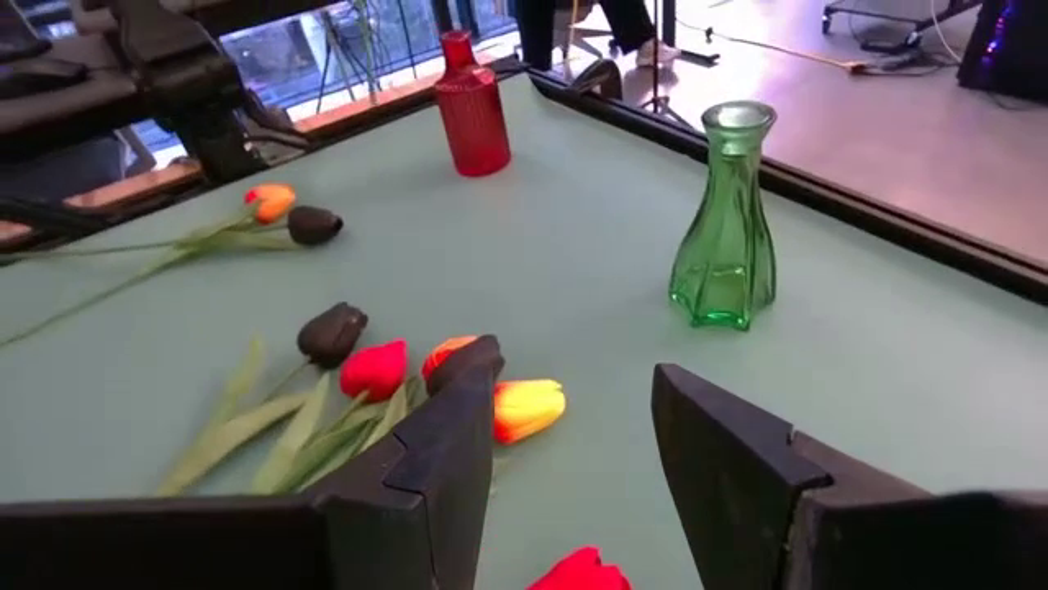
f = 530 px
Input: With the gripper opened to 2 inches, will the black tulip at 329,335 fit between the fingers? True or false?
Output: True
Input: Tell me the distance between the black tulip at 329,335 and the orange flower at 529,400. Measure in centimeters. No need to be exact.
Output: Approximately 15 centimeters
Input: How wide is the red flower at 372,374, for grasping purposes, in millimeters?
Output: Approximately 39 millimeters
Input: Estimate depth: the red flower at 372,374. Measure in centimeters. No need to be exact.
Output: Approximately 31 centimeters
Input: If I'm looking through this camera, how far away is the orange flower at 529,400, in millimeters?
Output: Approximately 282 millimeters
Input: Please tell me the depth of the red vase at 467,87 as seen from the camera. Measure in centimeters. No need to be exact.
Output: Approximately 47 centimeters
